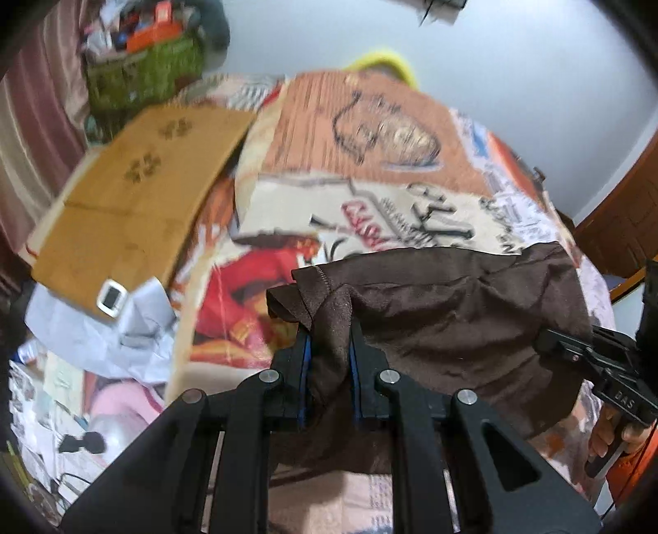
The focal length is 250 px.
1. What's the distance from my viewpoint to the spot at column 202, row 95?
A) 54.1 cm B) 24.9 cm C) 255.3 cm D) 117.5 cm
A
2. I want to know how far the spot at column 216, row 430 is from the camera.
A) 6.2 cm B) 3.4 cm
A
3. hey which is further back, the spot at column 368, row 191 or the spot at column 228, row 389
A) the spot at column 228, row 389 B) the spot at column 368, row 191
B
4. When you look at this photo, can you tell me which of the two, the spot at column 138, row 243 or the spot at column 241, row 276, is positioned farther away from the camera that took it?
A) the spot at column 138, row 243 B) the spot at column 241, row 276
A
